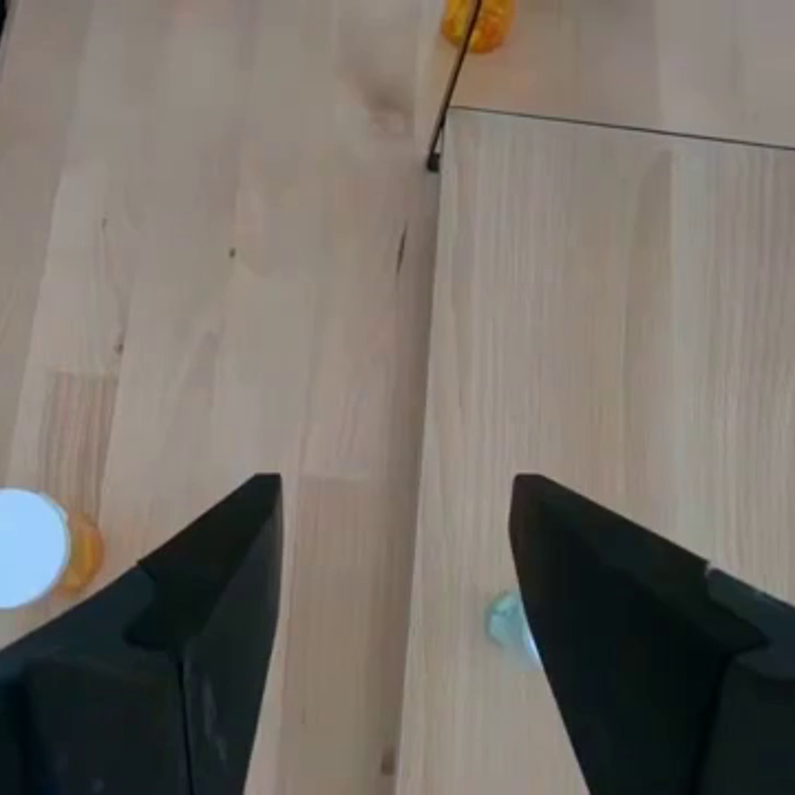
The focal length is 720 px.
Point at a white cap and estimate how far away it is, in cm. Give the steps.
Position in the image: (7, 544)
Edges: (6, 489), (6, 608)
Span in pixels = 608 - 489 = 119 px
Actual span ≈ 4.5 cm
Distance = focal length × actual span / span in pixels = 720 × 4.5 / 119 = 27.2 cm
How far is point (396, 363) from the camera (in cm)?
36.7
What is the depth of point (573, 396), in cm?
31.9
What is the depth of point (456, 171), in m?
0.345
